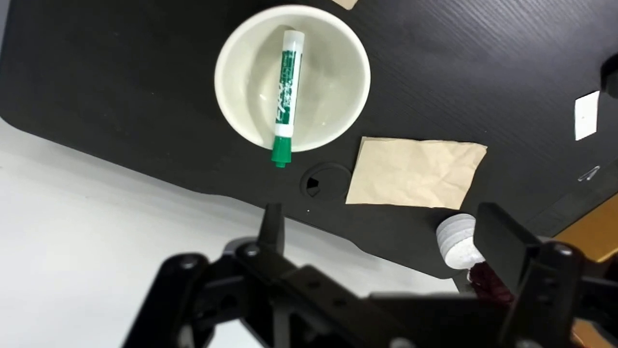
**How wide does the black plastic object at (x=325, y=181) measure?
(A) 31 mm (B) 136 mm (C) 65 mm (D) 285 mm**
C

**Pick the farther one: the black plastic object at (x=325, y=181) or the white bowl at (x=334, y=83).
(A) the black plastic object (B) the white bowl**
A

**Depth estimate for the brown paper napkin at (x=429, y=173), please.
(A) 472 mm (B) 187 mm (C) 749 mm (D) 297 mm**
A

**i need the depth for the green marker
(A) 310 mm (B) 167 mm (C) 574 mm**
A

